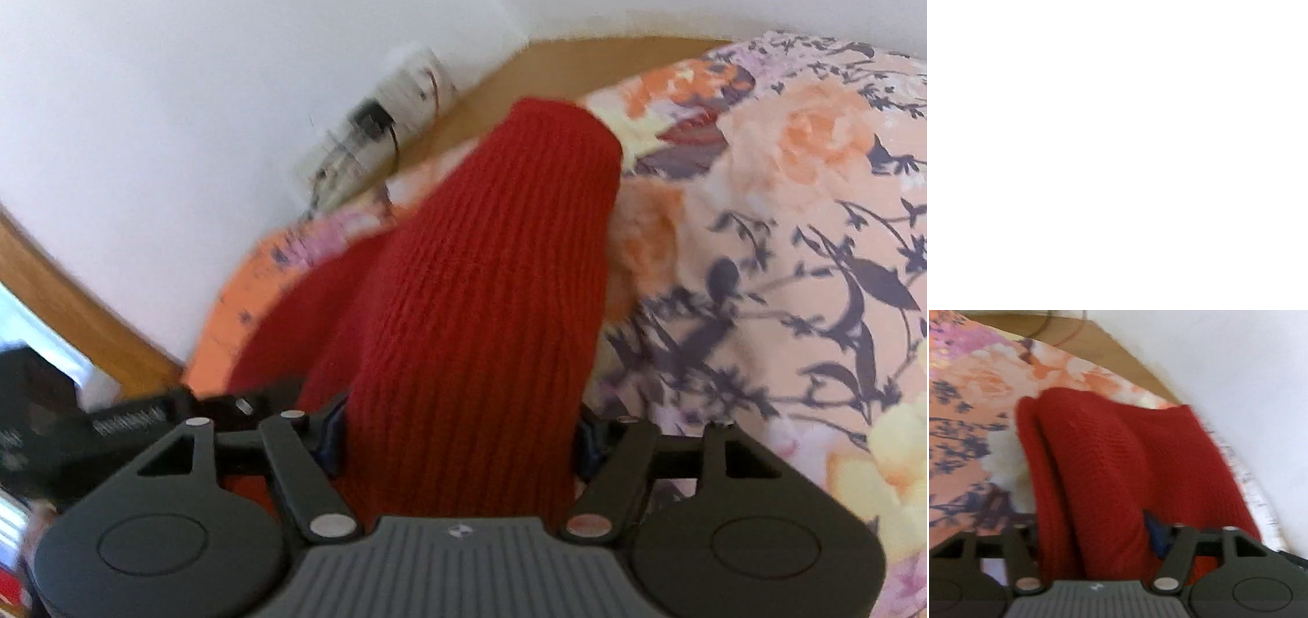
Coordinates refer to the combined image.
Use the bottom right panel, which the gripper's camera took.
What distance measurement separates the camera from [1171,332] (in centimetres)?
51.1

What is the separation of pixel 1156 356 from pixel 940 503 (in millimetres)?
570

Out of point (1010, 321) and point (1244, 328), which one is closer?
point (1010, 321)

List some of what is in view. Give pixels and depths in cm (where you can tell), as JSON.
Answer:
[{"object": "white wall", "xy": [1236, 342], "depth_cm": 44.2}, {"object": "red knit garment", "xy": [1103, 466]}]

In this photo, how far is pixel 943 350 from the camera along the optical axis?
0.713 feet

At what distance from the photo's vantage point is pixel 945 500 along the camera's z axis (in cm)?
14.8

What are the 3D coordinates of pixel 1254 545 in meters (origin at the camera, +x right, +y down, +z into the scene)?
(0.055, 0.032, 0.079)

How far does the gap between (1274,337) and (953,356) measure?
1.985ft

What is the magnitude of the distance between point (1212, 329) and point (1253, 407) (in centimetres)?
20.5

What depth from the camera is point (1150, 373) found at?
0.578m

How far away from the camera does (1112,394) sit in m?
0.370

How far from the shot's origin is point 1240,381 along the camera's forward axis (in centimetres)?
47.6

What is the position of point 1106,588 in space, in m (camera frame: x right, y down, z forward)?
(-0.003, 0.034, 0.059)

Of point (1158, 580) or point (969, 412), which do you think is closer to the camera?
point (1158, 580)

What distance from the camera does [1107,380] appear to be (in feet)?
1.251

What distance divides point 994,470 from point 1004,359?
0.177 meters

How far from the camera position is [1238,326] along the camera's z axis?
421mm

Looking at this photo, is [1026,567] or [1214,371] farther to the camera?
[1214,371]
